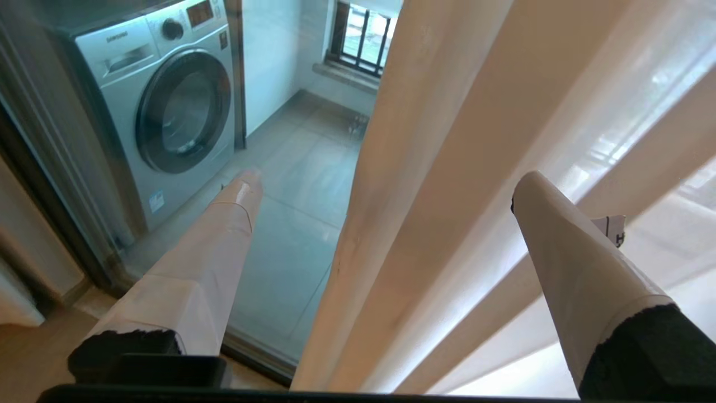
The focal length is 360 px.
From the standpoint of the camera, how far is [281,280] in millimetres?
1247

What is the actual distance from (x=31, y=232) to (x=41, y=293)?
311mm

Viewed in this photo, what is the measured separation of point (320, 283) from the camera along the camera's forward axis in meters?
1.265

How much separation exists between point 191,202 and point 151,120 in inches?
16.58

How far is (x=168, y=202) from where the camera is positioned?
1.242 meters

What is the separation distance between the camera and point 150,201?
115.0cm

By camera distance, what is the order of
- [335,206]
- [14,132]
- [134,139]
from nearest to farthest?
[14,132], [134,139], [335,206]

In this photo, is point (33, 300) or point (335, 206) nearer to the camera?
point (33, 300)

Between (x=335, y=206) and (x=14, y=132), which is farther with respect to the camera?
(x=335, y=206)

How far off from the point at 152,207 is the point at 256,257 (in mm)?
374

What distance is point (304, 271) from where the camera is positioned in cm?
128.3

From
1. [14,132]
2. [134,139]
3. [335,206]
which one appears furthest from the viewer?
[335,206]

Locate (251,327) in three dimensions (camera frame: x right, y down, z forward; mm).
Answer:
(-342, 388, 1127)

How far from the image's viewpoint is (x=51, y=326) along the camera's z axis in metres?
1.021

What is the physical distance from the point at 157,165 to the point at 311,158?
635 millimetres

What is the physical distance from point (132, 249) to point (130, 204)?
0.152m

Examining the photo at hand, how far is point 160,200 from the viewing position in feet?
3.916

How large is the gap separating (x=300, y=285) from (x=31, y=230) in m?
0.735

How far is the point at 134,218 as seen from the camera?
1094mm

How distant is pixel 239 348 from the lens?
1.066 metres

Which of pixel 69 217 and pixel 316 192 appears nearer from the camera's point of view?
pixel 69 217

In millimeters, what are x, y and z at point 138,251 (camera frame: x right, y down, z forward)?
(-711, 154, 1145)

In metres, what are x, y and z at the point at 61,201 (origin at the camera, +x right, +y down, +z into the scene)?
(-0.708, -0.004, 0.844)
